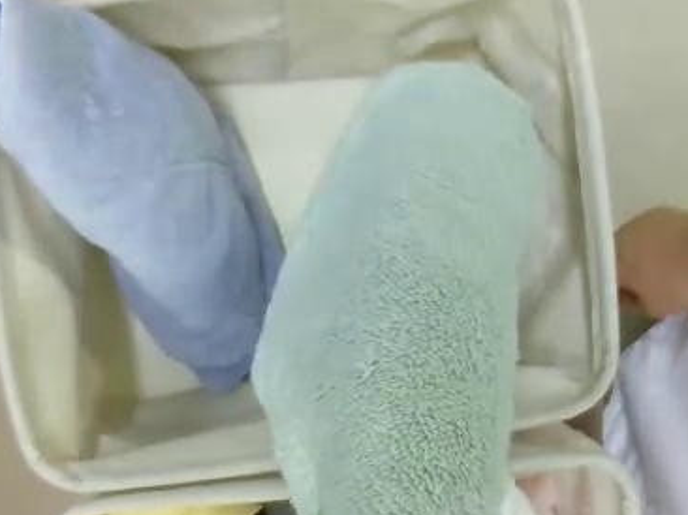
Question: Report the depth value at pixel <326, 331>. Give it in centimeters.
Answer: About 13.5 cm.

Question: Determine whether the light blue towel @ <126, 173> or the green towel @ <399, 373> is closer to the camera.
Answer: The green towel.

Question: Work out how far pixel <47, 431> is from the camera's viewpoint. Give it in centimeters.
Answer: About 29.2 cm.

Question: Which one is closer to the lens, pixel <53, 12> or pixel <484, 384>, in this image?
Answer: Pixel <484, 384>.

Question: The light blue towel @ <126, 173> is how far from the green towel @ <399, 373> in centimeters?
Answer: About 19.2 cm.

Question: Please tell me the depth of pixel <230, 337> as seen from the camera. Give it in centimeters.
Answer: About 36.2 cm.

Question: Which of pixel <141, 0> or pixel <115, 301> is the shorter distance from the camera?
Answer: Pixel <141, 0>.

